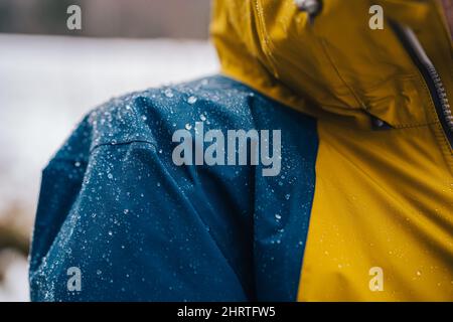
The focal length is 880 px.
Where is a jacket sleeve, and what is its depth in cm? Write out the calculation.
Position in the image: (136, 227)
Edges: (39, 207), (251, 256)
Span in pixels = √((251 - 39)² + (256 - 207)²) = 218 px
Actual span ≈ 19.0 cm
Depth = focal length · actual span / span in pixels = 880 · 19.0 / 218 = 76.7 cm
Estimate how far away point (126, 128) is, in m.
0.798
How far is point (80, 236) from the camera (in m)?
0.766
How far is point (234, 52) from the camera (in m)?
0.958
